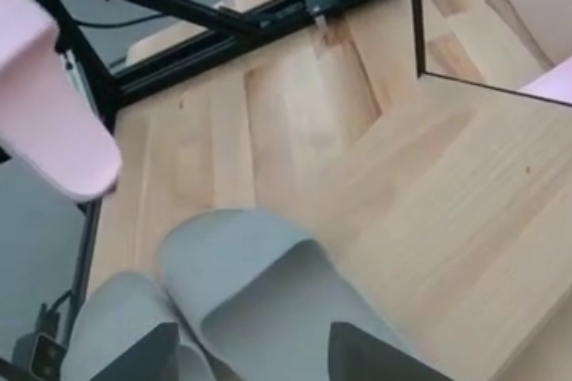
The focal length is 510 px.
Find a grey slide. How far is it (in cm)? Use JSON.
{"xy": [253, 282], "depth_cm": 30.7}
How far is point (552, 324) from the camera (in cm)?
32.2
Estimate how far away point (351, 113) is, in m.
0.525
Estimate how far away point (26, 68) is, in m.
0.404
